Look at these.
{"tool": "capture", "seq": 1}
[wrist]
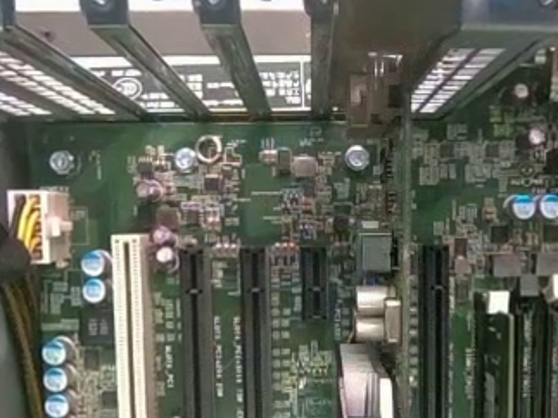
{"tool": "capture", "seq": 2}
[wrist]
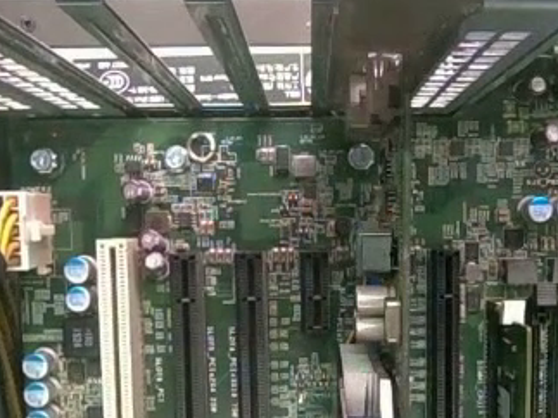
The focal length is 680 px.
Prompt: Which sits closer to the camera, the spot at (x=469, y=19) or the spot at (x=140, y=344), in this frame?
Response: The spot at (x=469, y=19).

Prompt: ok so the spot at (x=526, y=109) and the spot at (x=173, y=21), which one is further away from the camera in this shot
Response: The spot at (x=526, y=109).

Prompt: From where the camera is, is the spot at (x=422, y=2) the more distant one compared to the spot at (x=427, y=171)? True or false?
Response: False.

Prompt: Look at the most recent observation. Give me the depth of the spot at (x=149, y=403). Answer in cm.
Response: 22 cm.

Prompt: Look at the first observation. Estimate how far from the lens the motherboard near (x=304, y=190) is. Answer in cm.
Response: 24 cm.

